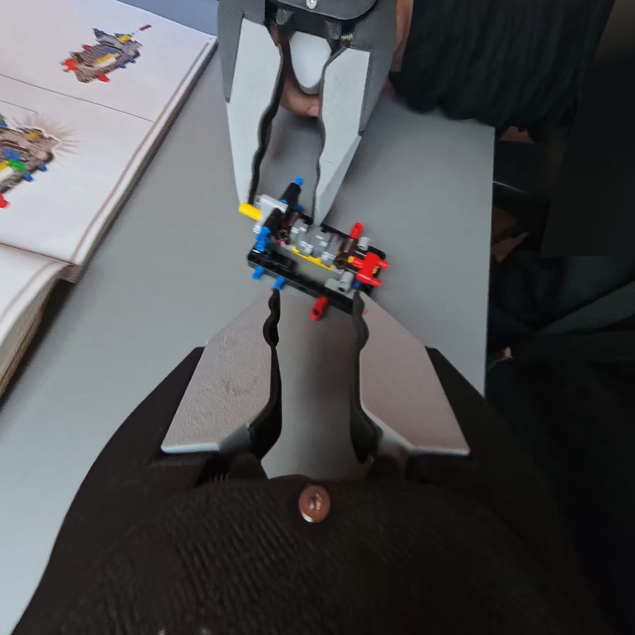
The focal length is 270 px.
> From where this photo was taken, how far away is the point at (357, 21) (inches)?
around 5.8 in
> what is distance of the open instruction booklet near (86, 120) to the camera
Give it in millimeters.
around 195 mm
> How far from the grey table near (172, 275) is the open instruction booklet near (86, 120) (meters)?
around 0.140 m
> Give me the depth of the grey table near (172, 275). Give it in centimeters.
around 17.4 cm
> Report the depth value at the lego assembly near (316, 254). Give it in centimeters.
around 17.7 cm
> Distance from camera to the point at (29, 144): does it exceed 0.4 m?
no
